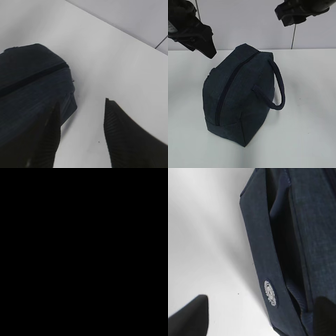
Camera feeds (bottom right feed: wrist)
what depth is the round badge at (270, 293) at
Measure in cm. Round it.
22
In this picture, how far from the camera is the surface at (199, 225)? Measure in cm. Round it.
32
From the round badge at (270, 293), how far is the surface at (283, 324)? Measure in cm. Round it.
3
Which one is closer to the lens, the surface at (306, 252) or the surface at (219, 233), in this image?
surface at (306, 252)
Give me the range from the camera to the surface at (335, 229). Measure in cm. Round it.
13
Find the real distance, not the image one, between the surface at (173, 305) and the surface at (318, 246). Measure in cm. Round it.
25
